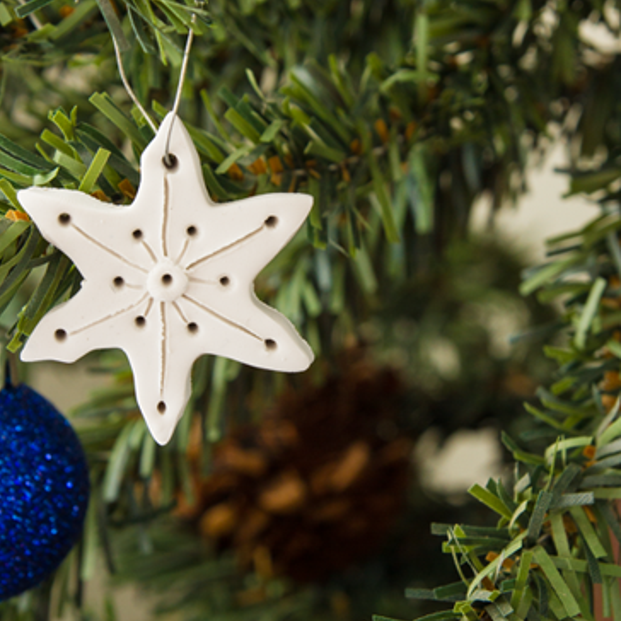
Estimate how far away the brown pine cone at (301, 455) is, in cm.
52.1
